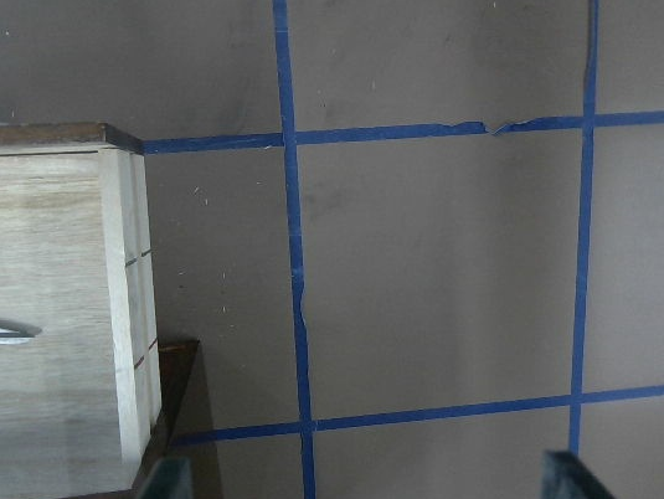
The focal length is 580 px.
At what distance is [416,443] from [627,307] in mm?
217

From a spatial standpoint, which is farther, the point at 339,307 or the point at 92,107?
the point at 339,307

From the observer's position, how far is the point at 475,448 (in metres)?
0.510

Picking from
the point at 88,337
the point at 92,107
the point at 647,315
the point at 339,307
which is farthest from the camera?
the point at 647,315

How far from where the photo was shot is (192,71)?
0.420m

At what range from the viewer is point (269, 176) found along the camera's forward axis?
1.448 feet

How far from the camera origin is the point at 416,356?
48.6 centimetres

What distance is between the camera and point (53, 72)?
40.9 centimetres

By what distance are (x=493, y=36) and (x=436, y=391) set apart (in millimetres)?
290

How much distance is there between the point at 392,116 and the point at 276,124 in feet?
0.293

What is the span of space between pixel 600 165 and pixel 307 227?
0.242 m

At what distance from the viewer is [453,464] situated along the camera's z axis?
51.1 centimetres

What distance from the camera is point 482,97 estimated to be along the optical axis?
1.473 feet

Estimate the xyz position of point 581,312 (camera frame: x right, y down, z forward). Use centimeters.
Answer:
(21.3, 5.4, 49.6)

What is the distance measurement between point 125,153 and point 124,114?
15.1cm

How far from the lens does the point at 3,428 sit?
0.326 metres

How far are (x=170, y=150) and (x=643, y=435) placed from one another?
1.583 ft

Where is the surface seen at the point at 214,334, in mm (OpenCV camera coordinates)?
(-95, 68, 461)

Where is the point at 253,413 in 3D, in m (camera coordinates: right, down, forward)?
(-0.065, 0.137, 0.478)

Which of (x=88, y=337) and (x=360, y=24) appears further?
(x=360, y=24)

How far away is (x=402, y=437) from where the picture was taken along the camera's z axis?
1.636ft

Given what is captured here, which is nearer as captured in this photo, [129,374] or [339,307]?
[129,374]

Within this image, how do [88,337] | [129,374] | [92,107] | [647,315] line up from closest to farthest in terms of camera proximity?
1. [129,374]
2. [88,337]
3. [92,107]
4. [647,315]
